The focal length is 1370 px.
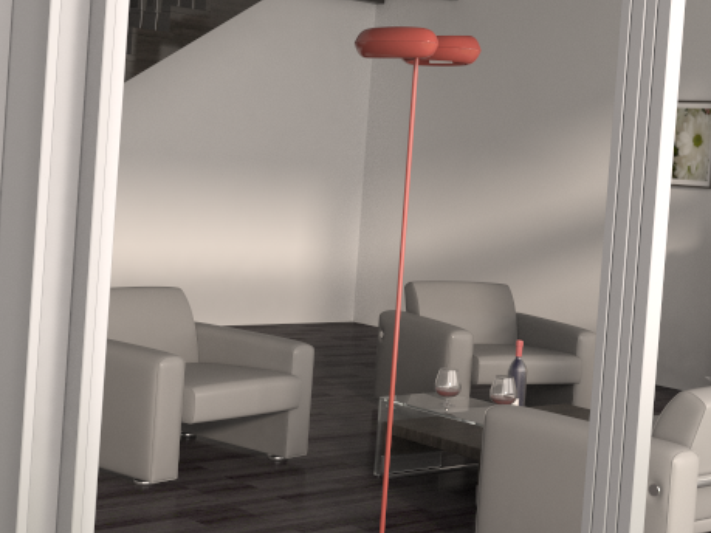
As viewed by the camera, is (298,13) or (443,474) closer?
(443,474)

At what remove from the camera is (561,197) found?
9.91 metres

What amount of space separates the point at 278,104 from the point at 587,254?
284 cm

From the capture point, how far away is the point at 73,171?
2281 millimetres

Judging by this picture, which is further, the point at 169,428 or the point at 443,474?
the point at 443,474

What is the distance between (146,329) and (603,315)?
3198 mm

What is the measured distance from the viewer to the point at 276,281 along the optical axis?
437 inches

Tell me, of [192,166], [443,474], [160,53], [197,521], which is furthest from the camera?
[192,166]

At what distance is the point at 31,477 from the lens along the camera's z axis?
7.53 ft

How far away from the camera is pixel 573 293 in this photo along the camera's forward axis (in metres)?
9.82

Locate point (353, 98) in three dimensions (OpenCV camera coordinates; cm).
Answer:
(-1, -141, 1142)

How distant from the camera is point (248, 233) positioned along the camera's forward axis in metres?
10.9

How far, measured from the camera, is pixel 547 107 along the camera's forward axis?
10.0 metres

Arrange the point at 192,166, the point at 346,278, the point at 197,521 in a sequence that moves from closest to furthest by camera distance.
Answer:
1. the point at 197,521
2. the point at 192,166
3. the point at 346,278

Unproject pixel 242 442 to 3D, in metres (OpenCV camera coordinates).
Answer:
(-0.51, 0.80, 6.29)

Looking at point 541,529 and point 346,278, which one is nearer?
point 541,529

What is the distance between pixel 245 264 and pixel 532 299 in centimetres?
231

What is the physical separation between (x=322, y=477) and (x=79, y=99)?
12.7ft

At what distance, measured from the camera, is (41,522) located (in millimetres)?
2315

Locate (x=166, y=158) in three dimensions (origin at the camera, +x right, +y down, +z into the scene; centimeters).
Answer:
(-141, -81, 1030)

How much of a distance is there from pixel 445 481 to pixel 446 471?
0.18 m

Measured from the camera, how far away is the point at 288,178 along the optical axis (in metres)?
11.1

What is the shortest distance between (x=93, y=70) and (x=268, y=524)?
316 centimetres
